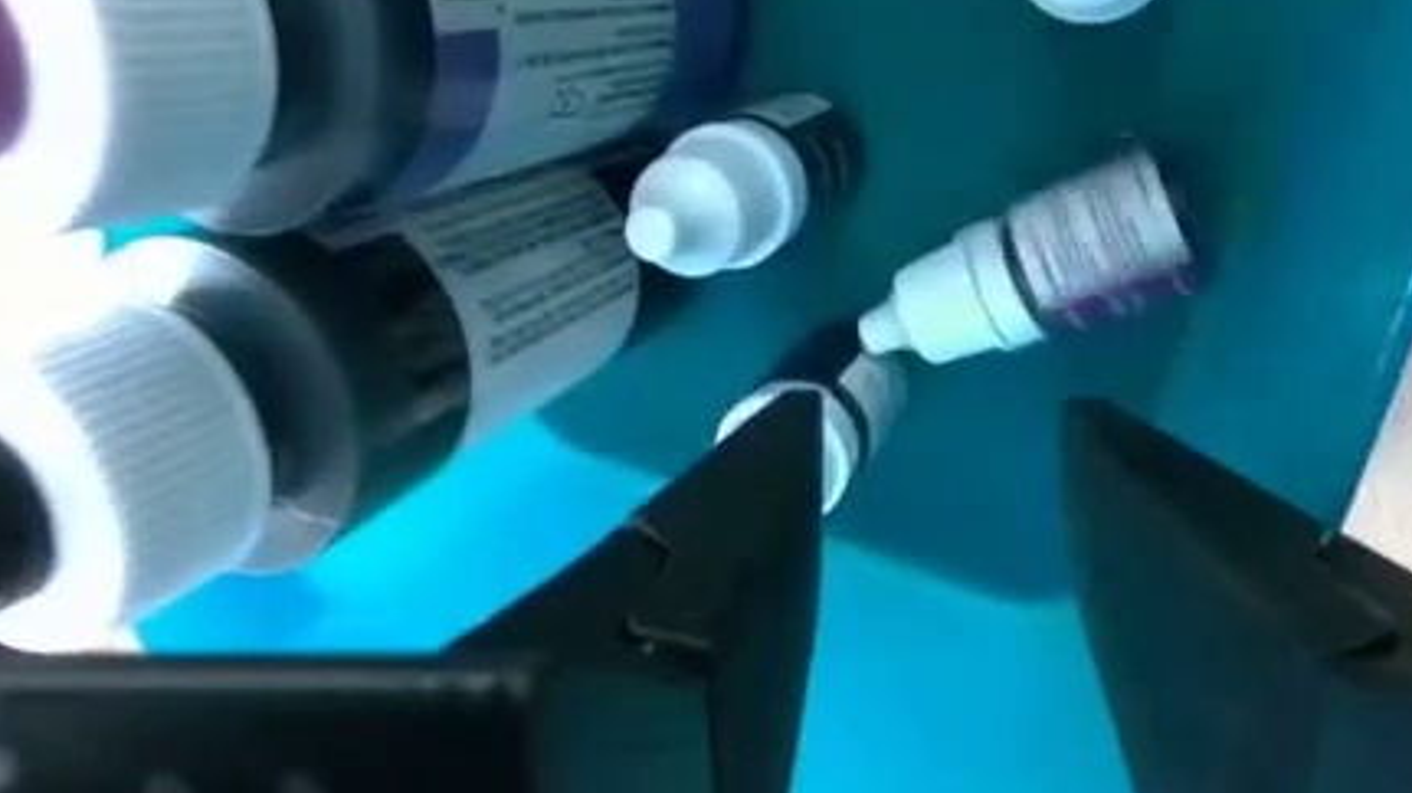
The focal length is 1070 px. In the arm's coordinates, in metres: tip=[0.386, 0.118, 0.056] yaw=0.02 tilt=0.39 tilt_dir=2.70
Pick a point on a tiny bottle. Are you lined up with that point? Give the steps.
Tiny bottle: at (1030, 270)
Going straight down, the gripper lands at: (1046, 346)
Error right in the image ≈ 0.000 m
Error up in the image ≈ 0.014 m
Image right, in the arm's axes = (cos(yaw), sin(yaw)) = (cos(0.02), sin(0.02)) = (1.000, 0.020)
Image up, in the arm's axes = (-sin(yaw), cos(yaw)) = (-0.020, 1.000)
Move = error right · image right + error up · image up = 0.000 · (1.000, 0.020) + 0.014 · (-0.020, 1.000) = (0.000, 0.014) m
Target = tip + move = (0.386, 0.118) + (0.000, 0.014) = (0.386, 0.132) m
Length of the move = √(0.000² + 0.014²) = 0.014 m
Lined up (within 0.02 m)? 0.014 < 0.02, so yes
